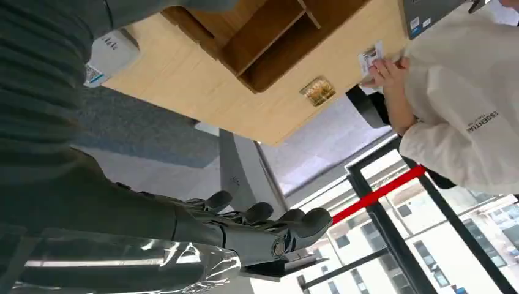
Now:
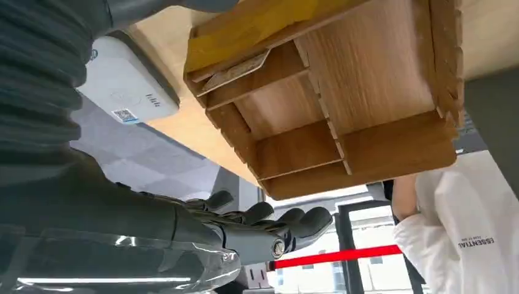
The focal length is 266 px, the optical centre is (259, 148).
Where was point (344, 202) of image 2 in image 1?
[351, 162]
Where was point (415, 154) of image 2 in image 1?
out of view
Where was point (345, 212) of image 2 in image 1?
[356, 171]
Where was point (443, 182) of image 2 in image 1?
[430, 80]
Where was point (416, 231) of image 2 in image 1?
[421, 137]
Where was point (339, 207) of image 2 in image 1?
[349, 168]
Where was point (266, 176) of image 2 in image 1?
[242, 67]
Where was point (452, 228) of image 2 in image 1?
[454, 117]
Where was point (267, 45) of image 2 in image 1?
out of view
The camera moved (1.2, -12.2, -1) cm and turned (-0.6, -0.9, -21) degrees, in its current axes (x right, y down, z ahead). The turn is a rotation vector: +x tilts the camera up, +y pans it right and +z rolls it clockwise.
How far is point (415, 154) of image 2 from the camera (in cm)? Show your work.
Same point in image 1: out of view, so can't triangulate
Estimated depth: about 25.7 cm
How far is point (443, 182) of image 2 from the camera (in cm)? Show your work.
Same point in image 1: (430, 80)
Lens distortion: small
Without the rotation = (430, 80) rotated by (0.6, 0.9, 21) degrees = (450, 144)
Parallax in y = 144 - 182 = -38 px
Pixels from centre = 144 - 148 = -4 px
Depth = (focal length * move down - pixels from centre * move ahead) / parallax = (266 * (-12.2) - (-4) * (-1)) / (-38) = (-3245.2 - 4) / (-38) = -3249.2 / (-38) = 85.5 cm
